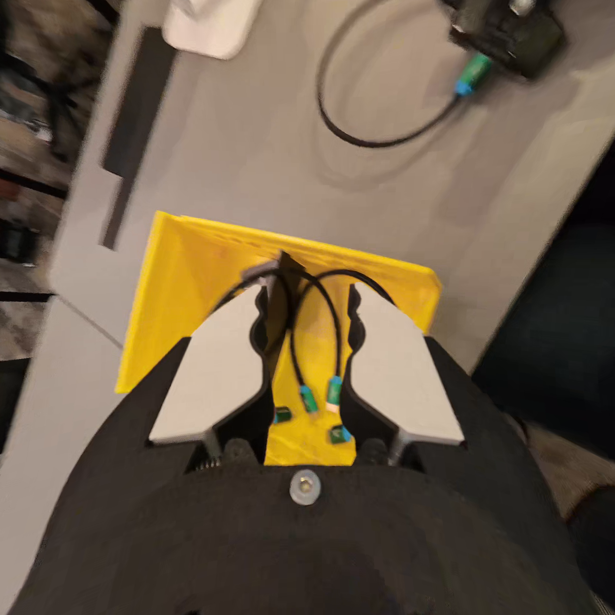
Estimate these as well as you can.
[request] which is deeper point (395, 204) or point (228, 64)
[reply] point (228, 64)
[request] Determine whether point (15, 345) is positioned at a distance of less than 300 cm from the camera.
[reply] yes
[request] Estimate the real-world distance between point (203, 492) and point (553, 276).
[reply] 34.6 cm
[request] Tell me if point (203, 492) is beyond 7 cm from the camera.
[reply] no
[request] Give the depth of point (209, 247) relative to the camera.
[reply] 34.4 cm
[request] Which of point (168, 509) and point (553, 276) is at the front, depth-wise?
[reply] point (168, 509)
[request] Give the 3D distance separating point (228, 64) and point (395, 204).
[reply] 33.9 cm
